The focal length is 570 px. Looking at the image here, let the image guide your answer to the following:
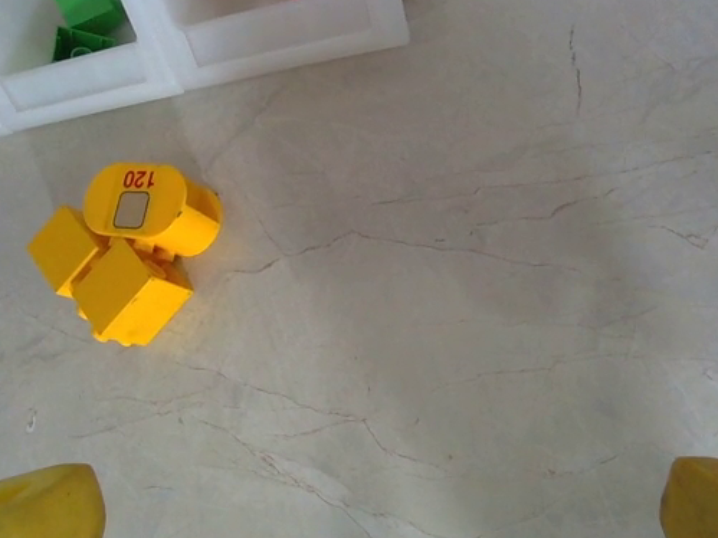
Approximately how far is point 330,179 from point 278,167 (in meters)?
0.03

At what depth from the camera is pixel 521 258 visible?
23.6 cm

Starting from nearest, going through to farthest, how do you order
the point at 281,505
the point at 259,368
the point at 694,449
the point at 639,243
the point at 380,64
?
1. the point at 694,449
2. the point at 639,243
3. the point at 281,505
4. the point at 259,368
5. the point at 380,64

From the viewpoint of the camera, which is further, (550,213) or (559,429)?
(550,213)

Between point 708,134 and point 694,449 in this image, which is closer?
point 694,449

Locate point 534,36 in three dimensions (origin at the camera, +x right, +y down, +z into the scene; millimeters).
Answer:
(81, -108, 261)

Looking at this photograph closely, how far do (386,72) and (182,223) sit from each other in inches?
4.93

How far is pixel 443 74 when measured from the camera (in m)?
0.27

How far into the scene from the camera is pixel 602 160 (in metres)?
0.23

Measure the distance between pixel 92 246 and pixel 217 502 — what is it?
137 mm

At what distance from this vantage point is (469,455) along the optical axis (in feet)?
0.73

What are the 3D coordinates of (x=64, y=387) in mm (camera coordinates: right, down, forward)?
(-159, 64, 305)

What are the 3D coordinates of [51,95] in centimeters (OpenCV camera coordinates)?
(-16.7, -9.4, 30.9)

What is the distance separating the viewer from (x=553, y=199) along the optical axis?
23.8cm

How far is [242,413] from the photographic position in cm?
26.3

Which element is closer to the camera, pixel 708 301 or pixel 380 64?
pixel 708 301

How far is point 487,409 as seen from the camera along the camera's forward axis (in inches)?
8.87

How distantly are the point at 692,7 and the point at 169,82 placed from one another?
0.802 feet

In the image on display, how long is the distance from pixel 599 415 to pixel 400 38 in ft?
0.59

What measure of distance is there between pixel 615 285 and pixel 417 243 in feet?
0.28

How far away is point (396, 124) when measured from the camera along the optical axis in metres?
0.28

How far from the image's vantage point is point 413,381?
239 mm

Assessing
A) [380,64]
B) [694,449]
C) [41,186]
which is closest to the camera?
[694,449]
